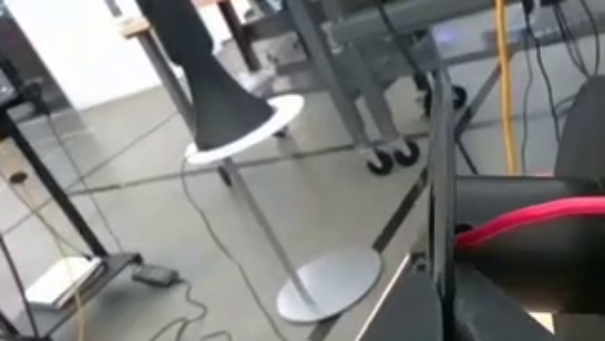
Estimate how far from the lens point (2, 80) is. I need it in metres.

2.441 m

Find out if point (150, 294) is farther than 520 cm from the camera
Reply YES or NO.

NO

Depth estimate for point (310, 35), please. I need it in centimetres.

253.6 cm

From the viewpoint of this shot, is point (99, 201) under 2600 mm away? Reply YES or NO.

NO

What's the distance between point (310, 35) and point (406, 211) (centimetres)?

82.3 cm

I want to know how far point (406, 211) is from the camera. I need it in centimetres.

232.5 cm

